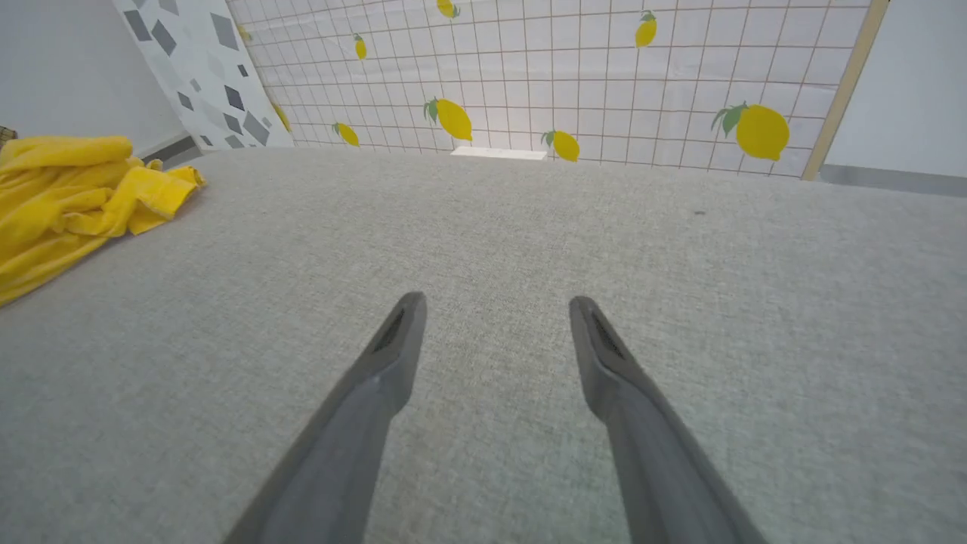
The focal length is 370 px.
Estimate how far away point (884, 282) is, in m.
0.140
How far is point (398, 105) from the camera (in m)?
0.888
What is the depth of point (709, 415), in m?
0.108
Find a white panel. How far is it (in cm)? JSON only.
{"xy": [203, 69], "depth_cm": 107.4}
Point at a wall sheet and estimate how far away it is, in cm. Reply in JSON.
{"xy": [604, 75], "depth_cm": 66.0}
